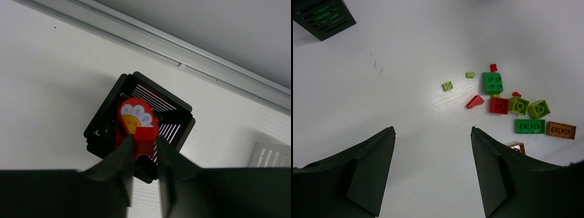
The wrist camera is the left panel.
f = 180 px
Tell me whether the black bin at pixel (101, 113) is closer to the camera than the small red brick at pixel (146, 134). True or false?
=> false
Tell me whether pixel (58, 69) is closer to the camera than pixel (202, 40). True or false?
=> true
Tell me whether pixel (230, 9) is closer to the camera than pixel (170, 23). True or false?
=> true
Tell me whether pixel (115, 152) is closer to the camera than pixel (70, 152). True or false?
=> true
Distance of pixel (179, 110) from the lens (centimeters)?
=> 18.9
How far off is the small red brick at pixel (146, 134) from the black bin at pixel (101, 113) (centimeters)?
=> 5.2
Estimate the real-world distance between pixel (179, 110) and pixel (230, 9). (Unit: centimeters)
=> 15.6
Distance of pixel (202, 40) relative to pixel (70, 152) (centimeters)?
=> 27.9
